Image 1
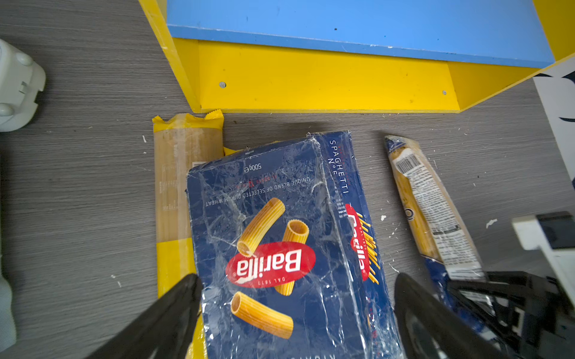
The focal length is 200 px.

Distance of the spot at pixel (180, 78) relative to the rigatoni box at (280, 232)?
19 cm
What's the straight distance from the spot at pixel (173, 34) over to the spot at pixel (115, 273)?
25 cm
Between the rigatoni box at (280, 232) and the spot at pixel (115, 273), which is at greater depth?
the spot at pixel (115, 273)
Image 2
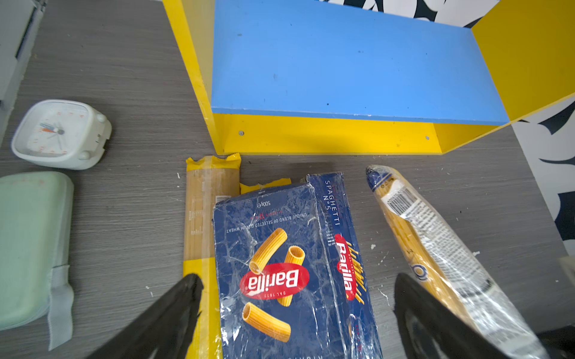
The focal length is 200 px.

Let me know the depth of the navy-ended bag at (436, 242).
23 cm
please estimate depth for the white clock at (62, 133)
28 cm
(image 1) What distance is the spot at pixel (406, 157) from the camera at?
31 cm
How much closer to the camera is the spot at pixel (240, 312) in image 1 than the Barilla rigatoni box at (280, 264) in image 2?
6 cm
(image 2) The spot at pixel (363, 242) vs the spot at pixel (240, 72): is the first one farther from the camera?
yes
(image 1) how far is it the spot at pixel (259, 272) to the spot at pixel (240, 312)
4 cm
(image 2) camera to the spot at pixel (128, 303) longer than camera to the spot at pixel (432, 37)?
no
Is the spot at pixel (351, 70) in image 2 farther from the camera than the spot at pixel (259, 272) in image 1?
yes
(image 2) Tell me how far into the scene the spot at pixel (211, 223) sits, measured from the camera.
30 cm
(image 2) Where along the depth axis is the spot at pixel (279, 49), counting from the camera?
28 cm
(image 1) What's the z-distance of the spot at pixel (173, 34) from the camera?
17 cm
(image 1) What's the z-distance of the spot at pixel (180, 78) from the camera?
22 cm
